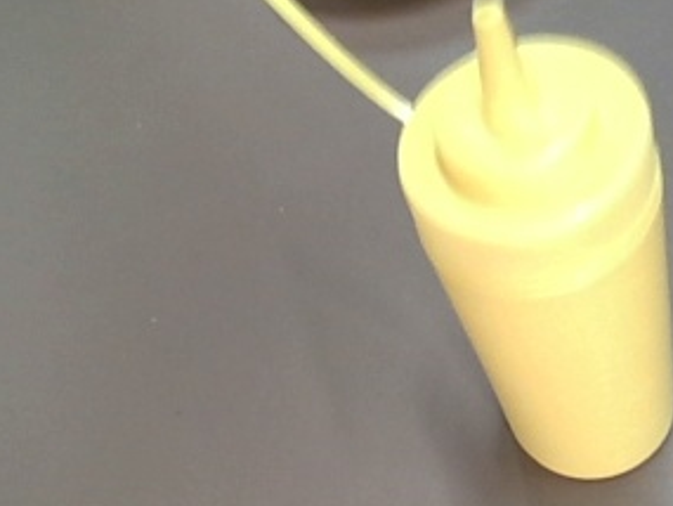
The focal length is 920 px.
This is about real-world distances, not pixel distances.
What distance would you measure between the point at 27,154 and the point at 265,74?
0.150 m

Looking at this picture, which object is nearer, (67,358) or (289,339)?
(289,339)

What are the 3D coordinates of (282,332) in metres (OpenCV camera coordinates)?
(-0.024, 0.036, 0.413)

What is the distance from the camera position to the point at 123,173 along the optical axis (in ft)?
1.655

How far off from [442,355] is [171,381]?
0.419 feet

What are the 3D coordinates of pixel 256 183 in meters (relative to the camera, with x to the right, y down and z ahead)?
(-0.040, -0.034, 0.468)

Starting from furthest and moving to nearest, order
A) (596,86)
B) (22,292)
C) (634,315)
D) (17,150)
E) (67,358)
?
(17,150) → (22,292) → (67,358) → (634,315) → (596,86)

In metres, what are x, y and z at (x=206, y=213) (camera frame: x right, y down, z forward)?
(-0.065, -0.019, 0.467)

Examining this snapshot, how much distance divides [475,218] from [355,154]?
250 millimetres

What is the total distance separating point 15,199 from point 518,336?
37.0cm

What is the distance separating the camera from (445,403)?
0.368 meters

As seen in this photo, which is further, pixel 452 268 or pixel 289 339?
pixel 289 339

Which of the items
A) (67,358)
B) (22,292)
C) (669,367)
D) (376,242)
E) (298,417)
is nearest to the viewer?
(669,367)

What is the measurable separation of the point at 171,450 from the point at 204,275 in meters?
0.090

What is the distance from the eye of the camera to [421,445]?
1.183 ft

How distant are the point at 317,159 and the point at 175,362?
12.2 centimetres

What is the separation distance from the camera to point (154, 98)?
52.9 centimetres

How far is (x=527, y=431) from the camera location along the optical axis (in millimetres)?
313

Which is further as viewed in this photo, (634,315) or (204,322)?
(204,322)

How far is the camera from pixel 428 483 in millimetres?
351

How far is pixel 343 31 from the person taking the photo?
0.504m

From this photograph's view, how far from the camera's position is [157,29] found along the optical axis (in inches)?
22.10

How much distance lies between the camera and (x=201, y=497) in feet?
1.252
